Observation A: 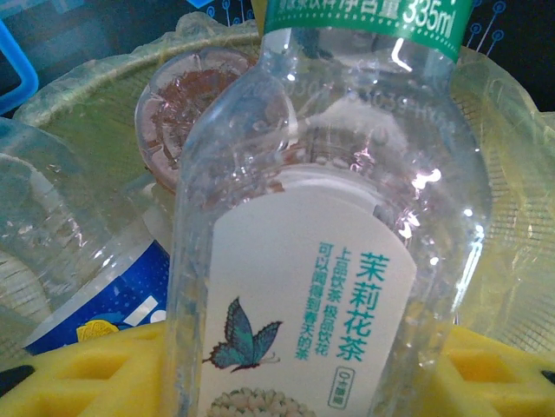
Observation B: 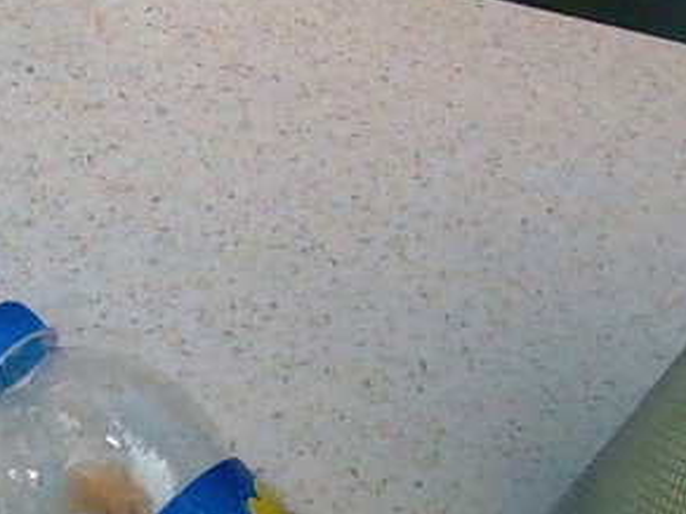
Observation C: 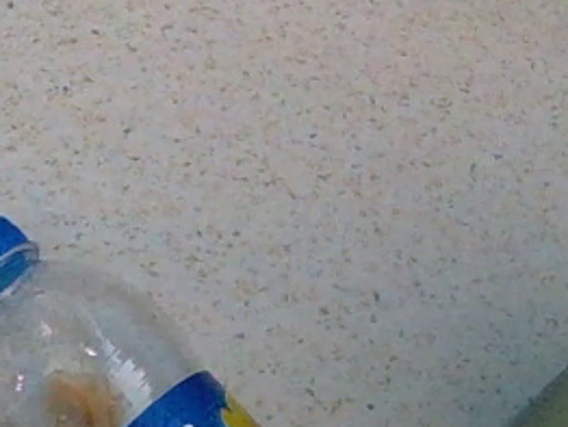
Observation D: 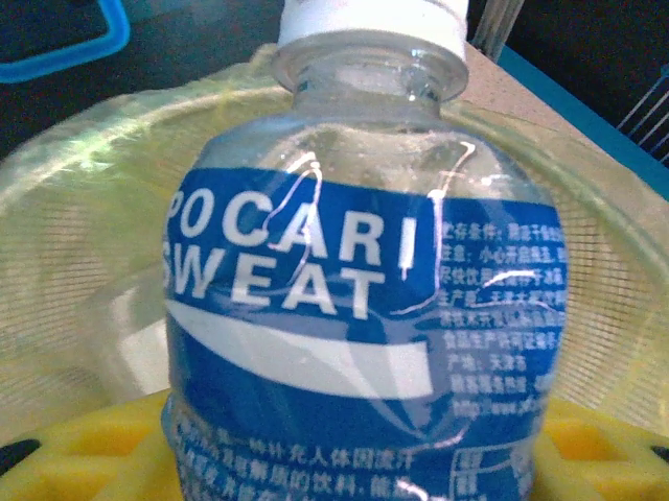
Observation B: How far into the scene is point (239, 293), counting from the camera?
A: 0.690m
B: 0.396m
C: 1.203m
B
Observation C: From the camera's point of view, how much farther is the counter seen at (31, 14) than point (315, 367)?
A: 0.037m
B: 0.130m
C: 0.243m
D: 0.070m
D
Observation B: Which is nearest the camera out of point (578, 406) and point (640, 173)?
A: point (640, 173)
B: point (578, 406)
B
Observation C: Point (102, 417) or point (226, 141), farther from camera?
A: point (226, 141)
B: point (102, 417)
A
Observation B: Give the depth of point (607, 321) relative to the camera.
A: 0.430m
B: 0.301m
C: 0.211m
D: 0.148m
A
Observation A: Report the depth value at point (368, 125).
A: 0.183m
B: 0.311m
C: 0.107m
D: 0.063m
D
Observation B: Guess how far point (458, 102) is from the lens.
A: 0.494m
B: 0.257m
A
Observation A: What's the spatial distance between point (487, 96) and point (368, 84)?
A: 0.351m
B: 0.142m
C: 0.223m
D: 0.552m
B
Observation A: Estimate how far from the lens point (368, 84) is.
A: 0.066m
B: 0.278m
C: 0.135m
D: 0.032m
A
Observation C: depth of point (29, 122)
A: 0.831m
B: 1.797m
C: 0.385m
C
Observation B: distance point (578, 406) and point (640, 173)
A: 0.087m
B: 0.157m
B
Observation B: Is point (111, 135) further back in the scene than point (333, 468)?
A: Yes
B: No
A
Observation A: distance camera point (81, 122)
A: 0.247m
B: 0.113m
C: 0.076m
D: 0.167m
D
